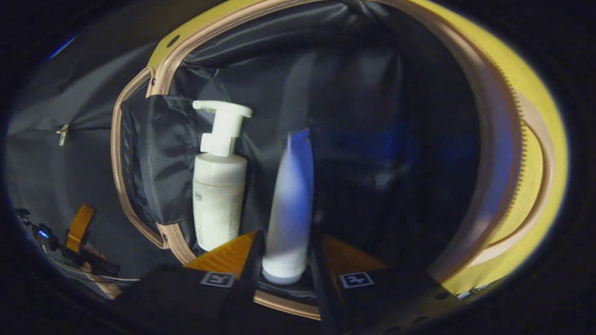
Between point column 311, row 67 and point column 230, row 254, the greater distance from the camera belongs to point column 311, row 67.
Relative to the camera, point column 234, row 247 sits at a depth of 0.111 m.
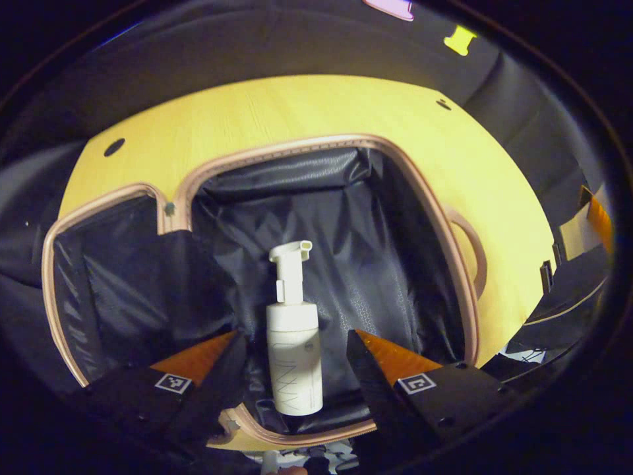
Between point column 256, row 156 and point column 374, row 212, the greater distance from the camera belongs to point column 374, row 212.
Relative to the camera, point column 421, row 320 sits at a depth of 0.191 m.
